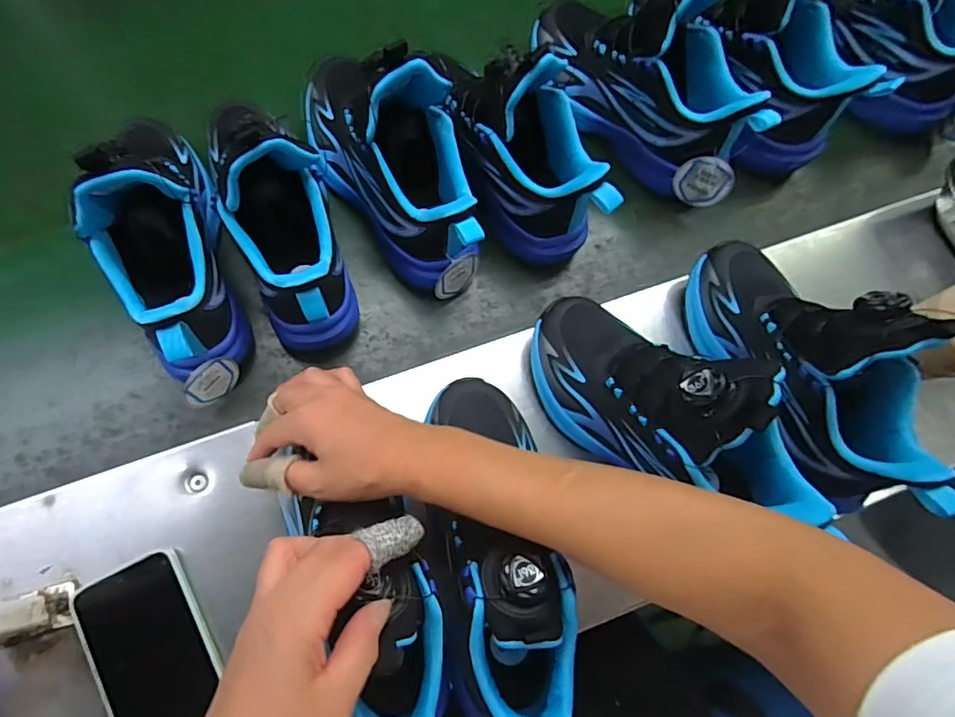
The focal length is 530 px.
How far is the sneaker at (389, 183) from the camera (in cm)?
43.7
